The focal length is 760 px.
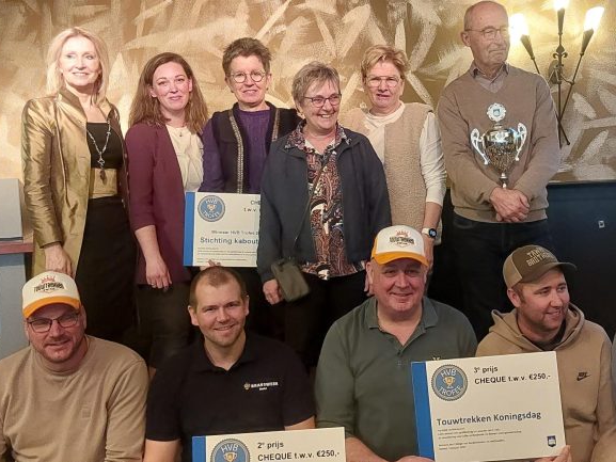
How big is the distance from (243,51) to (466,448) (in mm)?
1679

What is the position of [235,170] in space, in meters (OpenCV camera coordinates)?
(-0.28, -0.23, 2.92)

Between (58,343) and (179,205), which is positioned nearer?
(58,343)

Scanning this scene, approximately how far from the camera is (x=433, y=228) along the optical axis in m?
2.91

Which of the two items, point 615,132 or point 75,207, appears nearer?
point 75,207

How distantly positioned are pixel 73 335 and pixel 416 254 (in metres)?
1.11

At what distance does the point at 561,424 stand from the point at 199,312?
3.71 feet

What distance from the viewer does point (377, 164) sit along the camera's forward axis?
279 cm

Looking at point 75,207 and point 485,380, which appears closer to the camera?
point 485,380

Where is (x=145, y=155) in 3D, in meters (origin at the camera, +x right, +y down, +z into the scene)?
(-0.62, -0.29, 2.93)

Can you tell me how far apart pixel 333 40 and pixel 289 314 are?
194 centimetres

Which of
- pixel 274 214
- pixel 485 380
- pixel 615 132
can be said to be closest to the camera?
pixel 485 380

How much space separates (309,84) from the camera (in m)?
2.71

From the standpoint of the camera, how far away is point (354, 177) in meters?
2.75

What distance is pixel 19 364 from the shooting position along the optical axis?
8.13 feet

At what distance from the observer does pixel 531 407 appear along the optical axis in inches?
84.2

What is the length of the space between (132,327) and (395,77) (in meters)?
1.49

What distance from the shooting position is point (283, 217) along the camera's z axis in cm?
276

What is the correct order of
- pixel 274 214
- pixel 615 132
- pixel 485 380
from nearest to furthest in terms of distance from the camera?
1. pixel 485 380
2. pixel 274 214
3. pixel 615 132

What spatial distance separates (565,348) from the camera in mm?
2250

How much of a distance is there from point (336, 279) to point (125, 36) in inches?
90.0

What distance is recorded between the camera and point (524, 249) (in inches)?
93.3

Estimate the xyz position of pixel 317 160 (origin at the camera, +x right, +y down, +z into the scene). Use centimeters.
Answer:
(4, -26, 276)
